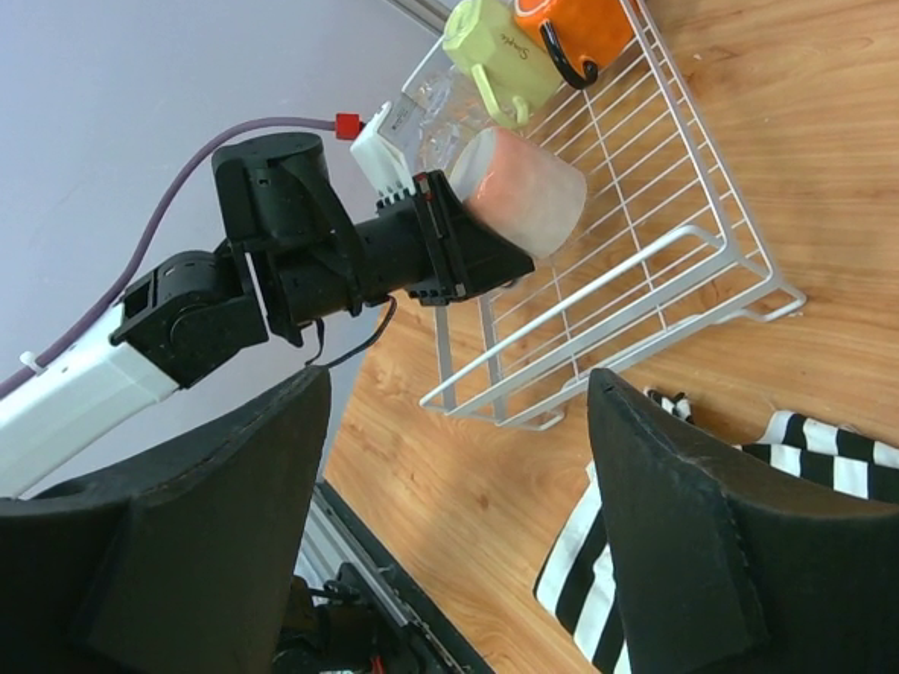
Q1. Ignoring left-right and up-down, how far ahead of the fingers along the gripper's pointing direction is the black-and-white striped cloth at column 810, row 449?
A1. Approximately 82 mm.

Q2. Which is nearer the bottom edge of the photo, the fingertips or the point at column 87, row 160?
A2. The fingertips.

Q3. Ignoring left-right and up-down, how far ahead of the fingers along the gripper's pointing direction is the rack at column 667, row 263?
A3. Approximately 262 mm.

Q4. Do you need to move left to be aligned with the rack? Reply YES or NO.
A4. NO.

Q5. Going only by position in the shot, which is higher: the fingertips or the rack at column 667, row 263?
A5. The rack at column 667, row 263.

